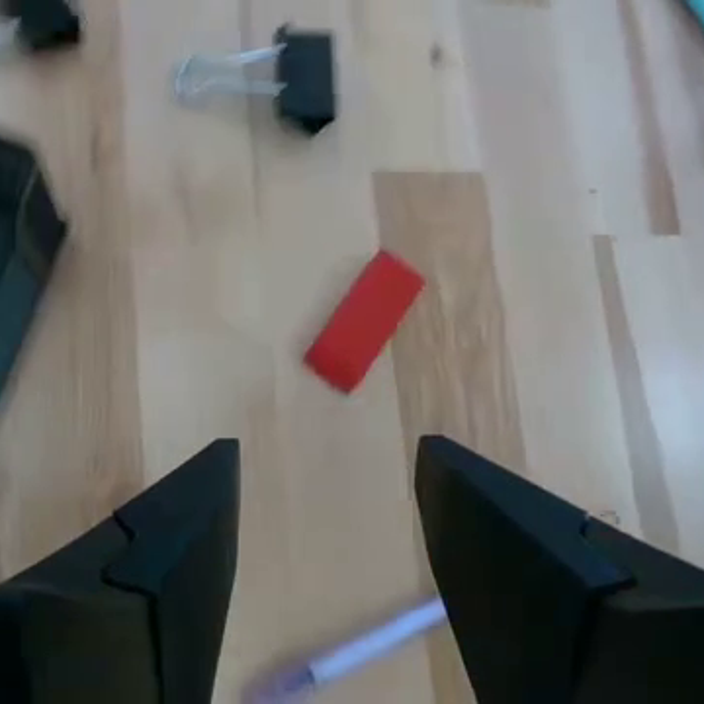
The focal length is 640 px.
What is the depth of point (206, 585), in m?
0.077
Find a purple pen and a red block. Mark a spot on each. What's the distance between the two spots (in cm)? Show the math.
Purple pen: at (347, 661), depth ≈ 19.5 cm
Red block: at (343, 352), depth ≈ 21.2 cm
Offset across the image ≈ 9.6 cm
Depth offset = 21.2 − 19.5 = 1.7 cm
Total distance = √(offset across the image² + depth offset²) = √(9.6² + 1.7²) = 9.7 cm
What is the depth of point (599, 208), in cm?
25.2
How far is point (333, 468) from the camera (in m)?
0.210
